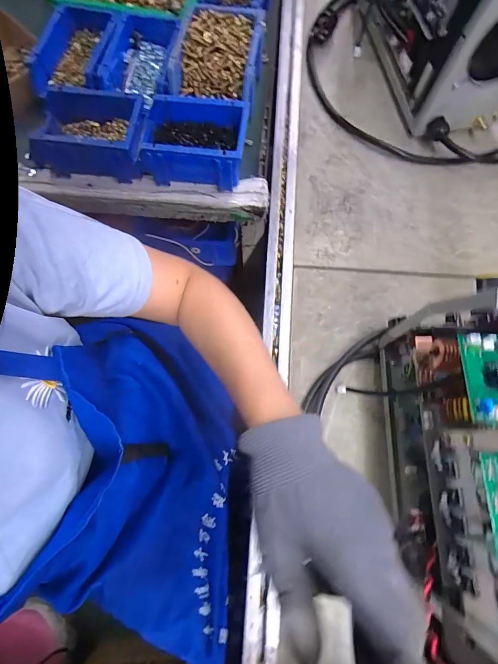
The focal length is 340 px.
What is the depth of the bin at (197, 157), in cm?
50.1
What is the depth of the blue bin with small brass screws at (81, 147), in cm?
50.2
